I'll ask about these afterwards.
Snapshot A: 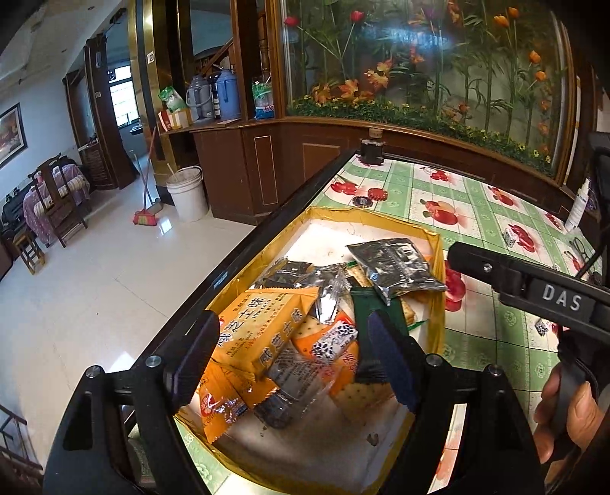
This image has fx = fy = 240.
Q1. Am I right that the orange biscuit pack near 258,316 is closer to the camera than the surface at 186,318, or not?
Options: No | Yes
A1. Yes

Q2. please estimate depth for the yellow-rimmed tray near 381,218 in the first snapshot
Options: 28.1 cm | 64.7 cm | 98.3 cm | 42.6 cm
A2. 28.1 cm

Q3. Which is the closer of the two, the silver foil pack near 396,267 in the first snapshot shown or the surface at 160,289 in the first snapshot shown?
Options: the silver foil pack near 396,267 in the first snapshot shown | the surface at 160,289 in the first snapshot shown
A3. the silver foil pack near 396,267 in the first snapshot shown

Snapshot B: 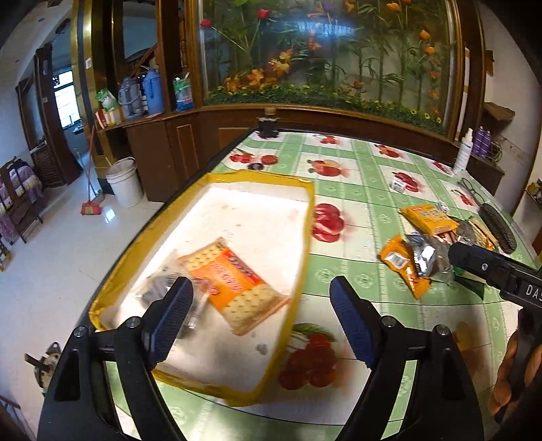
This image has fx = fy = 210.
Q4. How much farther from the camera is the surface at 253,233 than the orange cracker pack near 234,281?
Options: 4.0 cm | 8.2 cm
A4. 8.2 cm

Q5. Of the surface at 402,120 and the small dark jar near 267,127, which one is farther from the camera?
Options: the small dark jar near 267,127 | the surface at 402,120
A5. the surface at 402,120

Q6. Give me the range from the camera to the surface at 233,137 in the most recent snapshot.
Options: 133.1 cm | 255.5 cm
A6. 133.1 cm

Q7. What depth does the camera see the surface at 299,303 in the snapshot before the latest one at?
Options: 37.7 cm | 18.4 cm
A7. 18.4 cm

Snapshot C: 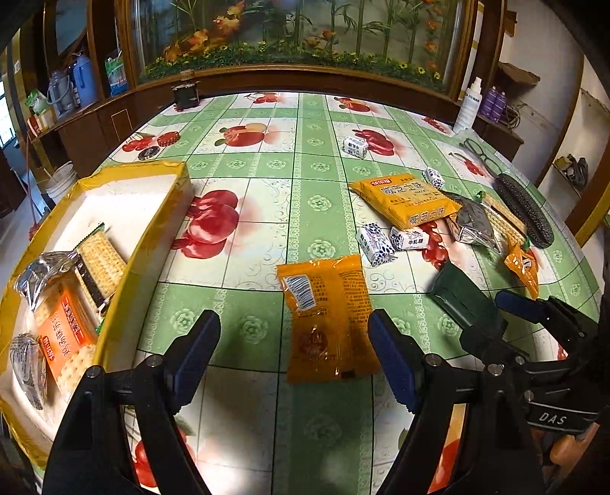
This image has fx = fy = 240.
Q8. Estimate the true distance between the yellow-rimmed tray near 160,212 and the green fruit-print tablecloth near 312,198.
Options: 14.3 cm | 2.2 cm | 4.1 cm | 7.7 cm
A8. 14.3 cm

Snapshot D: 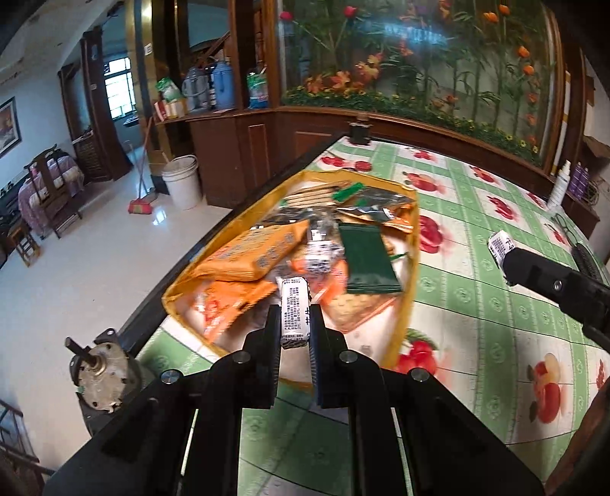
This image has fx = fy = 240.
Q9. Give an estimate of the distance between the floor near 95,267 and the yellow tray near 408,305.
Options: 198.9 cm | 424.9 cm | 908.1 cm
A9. 198.9 cm

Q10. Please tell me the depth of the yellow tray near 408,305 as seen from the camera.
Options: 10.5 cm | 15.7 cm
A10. 15.7 cm

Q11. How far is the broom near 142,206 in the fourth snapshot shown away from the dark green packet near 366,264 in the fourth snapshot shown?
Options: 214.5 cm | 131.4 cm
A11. 214.5 cm

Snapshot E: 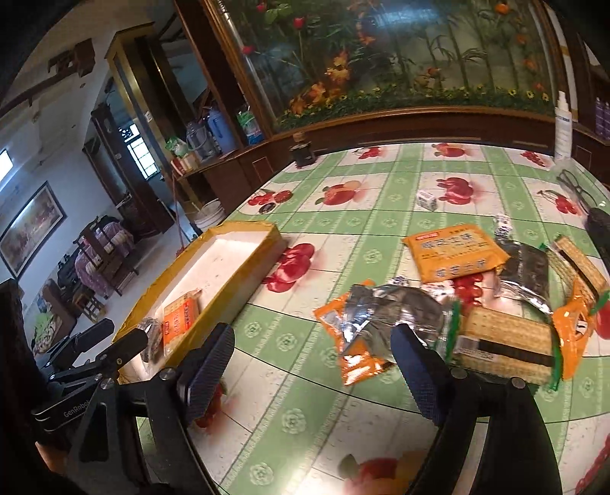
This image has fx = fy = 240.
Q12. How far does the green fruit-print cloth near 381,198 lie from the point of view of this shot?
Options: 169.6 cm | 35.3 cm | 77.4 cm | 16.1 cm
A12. 35.3 cm

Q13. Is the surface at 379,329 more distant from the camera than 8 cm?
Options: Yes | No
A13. Yes

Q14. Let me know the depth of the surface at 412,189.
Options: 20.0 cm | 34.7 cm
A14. 34.7 cm

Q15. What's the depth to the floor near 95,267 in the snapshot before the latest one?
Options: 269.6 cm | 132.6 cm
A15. 132.6 cm

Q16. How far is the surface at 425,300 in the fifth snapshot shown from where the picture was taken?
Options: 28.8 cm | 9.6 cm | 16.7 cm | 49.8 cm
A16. 16.7 cm

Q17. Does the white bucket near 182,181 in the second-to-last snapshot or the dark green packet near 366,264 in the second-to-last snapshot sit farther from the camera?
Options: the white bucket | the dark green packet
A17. the white bucket

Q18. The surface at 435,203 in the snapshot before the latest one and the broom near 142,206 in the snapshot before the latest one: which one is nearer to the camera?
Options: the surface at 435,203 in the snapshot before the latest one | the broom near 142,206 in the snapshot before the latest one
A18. the surface at 435,203 in the snapshot before the latest one

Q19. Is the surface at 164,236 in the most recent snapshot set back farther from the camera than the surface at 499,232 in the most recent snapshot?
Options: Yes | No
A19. Yes

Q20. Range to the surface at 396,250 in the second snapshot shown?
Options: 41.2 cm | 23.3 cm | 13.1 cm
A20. 23.3 cm

